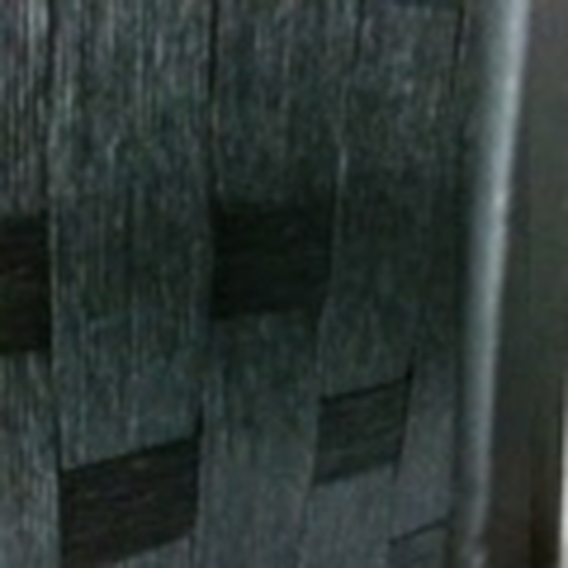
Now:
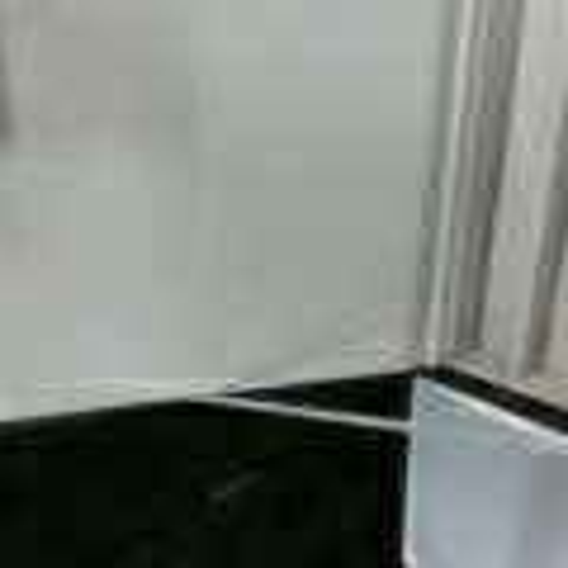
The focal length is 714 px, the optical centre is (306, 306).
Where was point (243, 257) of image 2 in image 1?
out of view
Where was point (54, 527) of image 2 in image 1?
out of view
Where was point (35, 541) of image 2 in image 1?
out of view
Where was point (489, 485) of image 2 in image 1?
out of view
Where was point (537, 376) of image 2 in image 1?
out of view
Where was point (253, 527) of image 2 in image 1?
out of view
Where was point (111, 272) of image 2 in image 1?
out of view
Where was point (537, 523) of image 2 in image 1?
out of view
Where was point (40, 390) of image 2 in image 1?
out of view
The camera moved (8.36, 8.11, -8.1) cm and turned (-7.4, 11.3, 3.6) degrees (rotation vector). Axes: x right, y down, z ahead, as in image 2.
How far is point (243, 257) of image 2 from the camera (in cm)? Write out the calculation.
Match in image 1: out of view, so can't triangulate
Estimated depth ~ 26.0 cm
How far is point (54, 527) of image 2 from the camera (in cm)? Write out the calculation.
Match in image 1: out of view, so can't triangulate
Estimated depth ~ 38.6 cm
